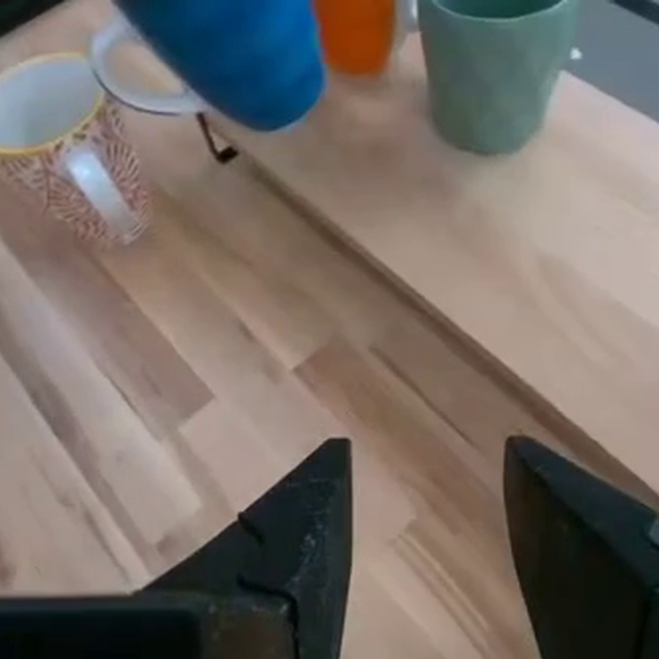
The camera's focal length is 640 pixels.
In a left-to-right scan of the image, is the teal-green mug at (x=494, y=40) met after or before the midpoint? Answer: after
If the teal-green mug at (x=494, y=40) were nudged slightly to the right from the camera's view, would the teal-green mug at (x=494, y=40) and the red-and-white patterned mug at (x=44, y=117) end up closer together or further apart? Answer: further apart
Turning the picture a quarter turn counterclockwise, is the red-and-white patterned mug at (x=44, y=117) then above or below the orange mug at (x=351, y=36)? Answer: below
